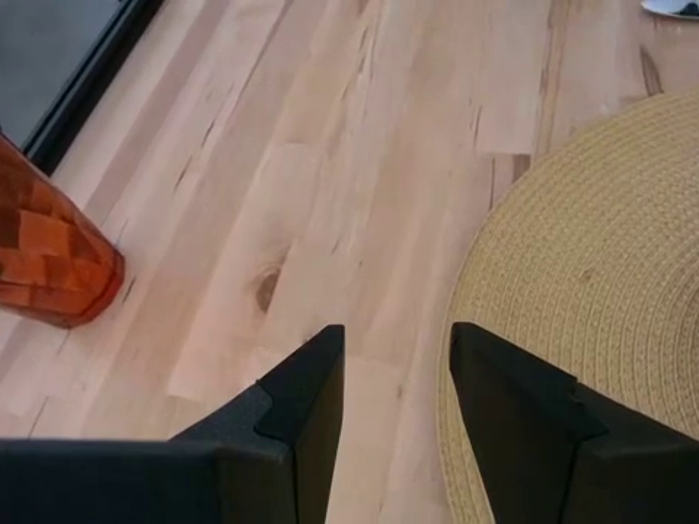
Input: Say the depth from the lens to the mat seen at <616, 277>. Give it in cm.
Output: About 23.0 cm.
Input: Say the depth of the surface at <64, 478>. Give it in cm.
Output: About 3.5 cm.
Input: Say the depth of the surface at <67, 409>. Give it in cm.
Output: About 27.5 cm.
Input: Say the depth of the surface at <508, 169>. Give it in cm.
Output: About 27.7 cm.
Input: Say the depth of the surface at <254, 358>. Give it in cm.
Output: About 26.1 cm.
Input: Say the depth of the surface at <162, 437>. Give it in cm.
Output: About 25.3 cm.
